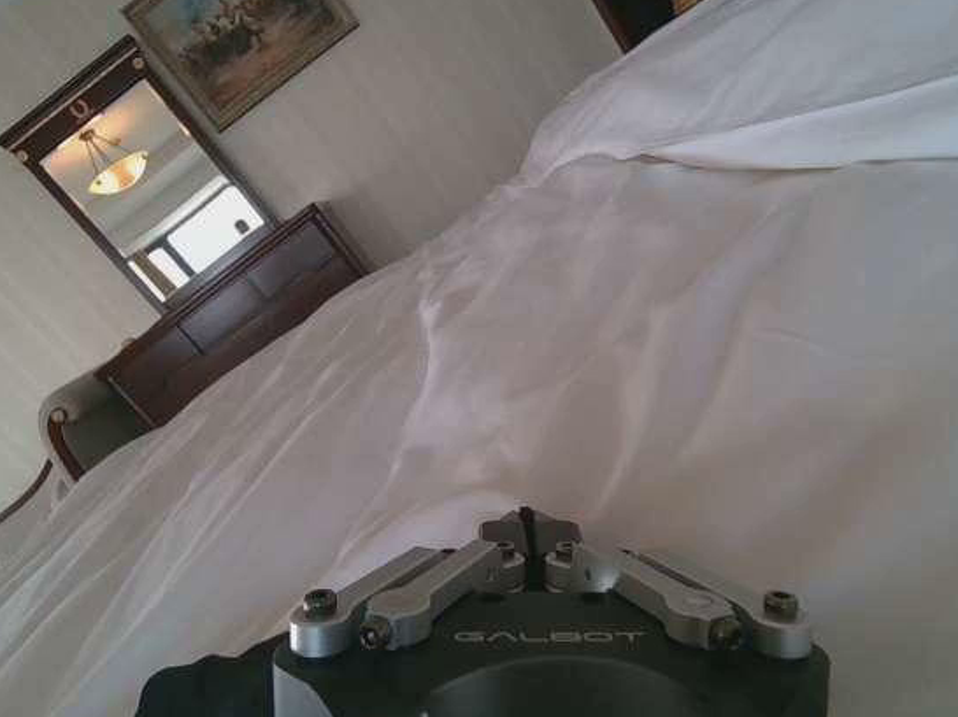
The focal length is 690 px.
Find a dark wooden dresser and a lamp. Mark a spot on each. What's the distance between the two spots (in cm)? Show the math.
Dark wooden dresser: pixel (276, 281), depth ≈ 278.7 cm
Lamp: pixel (116, 176), depth ≈ 299.6 cm
Offset in the image plane ≈ 91.9 cm
Depth offset = 299.6 - 278.7 = 20.9 cm
Total distance = sqrt(offset in the image plane^2 + depth offset^2) = sqrt(91.9^2 + 20.9^2) = 94.2 cm
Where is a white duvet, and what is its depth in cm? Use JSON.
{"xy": [743, 333], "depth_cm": 22.5}
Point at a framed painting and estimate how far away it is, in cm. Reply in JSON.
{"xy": [237, 20], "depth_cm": 293.5}
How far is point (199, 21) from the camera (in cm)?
291.6
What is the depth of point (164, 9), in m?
2.886
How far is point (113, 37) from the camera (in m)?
2.888
